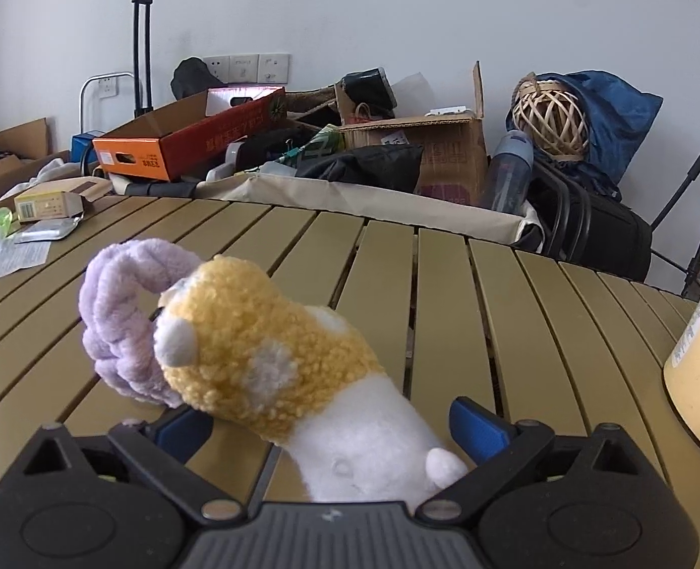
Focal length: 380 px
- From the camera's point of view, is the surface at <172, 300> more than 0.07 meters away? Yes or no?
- Yes.
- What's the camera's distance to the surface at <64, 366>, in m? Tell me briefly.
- From the viewpoint of this photo, the surface at <64, 366> is 0.187 meters away.
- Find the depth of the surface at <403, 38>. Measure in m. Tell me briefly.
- From the viewpoint of this photo, the surface at <403, 38> is 0.795 meters away.
